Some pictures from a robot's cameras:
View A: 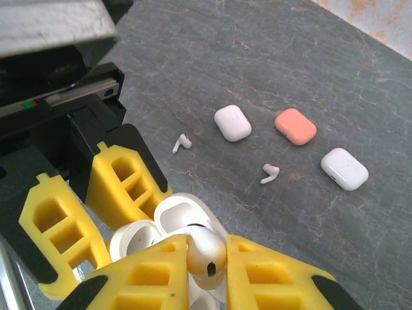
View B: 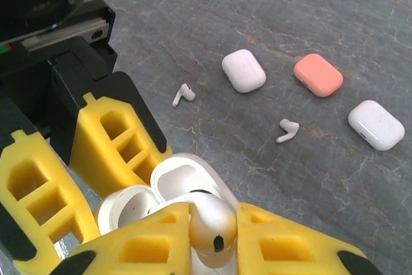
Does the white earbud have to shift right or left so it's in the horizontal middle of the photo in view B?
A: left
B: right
A

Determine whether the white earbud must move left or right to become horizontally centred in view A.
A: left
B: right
A

